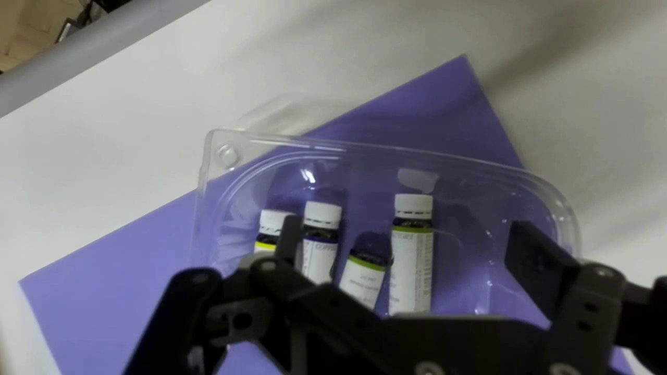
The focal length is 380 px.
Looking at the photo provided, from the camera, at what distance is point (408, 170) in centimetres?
23.8

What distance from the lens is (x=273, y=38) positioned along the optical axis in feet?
0.813

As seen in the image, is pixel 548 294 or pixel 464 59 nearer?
pixel 548 294

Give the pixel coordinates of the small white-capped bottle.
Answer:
(411, 268)

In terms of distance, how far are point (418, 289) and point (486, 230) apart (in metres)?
0.058

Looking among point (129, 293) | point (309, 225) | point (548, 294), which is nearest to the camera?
point (548, 294)

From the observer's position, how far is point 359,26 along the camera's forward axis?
0.803 ft

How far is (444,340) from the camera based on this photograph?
0.288ft

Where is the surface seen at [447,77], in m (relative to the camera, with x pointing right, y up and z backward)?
(0.070, 0.070, -0.239)

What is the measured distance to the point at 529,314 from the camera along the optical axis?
23.0 centimetres

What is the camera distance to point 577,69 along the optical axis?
235 mm

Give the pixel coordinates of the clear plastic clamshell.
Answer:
(474, 208)

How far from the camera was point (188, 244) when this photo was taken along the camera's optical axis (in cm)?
24.8

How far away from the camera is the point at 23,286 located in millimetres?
256

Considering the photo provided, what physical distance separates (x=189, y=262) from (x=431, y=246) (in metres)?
0.153

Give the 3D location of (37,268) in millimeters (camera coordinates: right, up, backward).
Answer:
(-198, -53, -255)

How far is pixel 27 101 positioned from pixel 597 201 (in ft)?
1.223

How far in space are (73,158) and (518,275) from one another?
0.272 m

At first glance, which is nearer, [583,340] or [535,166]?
[583,340]
